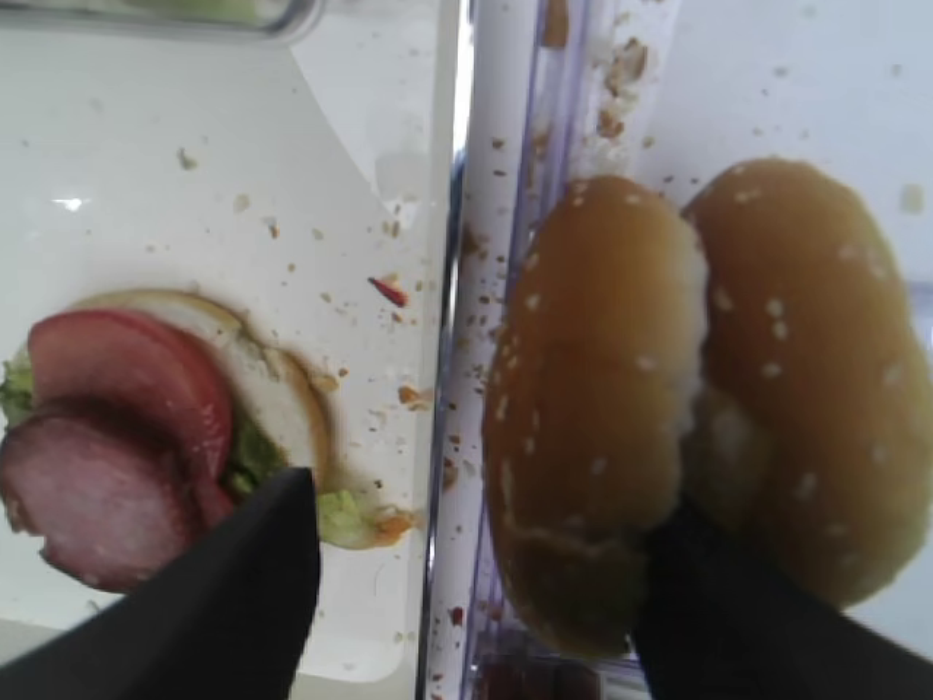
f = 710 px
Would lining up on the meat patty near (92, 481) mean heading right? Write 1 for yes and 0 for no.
0

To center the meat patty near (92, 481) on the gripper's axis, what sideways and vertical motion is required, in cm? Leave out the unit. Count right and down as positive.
-9.1, 2.4

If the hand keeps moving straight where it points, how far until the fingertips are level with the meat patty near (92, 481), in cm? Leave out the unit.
5.0

